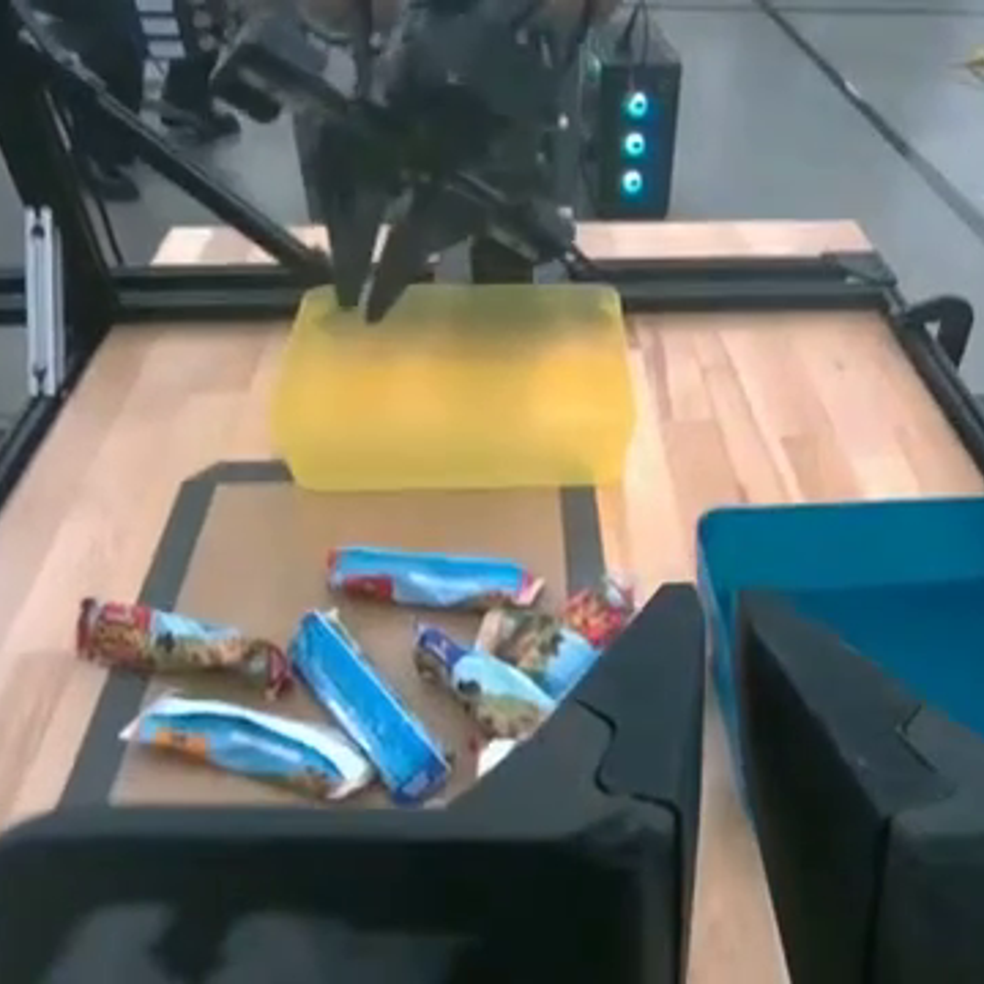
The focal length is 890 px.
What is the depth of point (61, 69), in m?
0.643
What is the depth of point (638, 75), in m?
2.531
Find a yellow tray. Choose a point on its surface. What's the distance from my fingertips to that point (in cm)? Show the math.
Where the fingertips would meet: at (703, 638), depth ≈ 10.9 cm
Yellow tray: at (466, 394), depth ≈ 67.0 cm
Forward = object depth - fingertip depth = 67.0 - 10.9 = 56.1 cm
Right of the fingertips ≈ -12.5 cm
Down from the fingertips ≈ -8.9 cm
Distance = √(forward² + right² + down²) = √(56.1² + (-12.5)² + (-8.9)²) = 58.2 cm
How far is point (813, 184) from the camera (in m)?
3.166
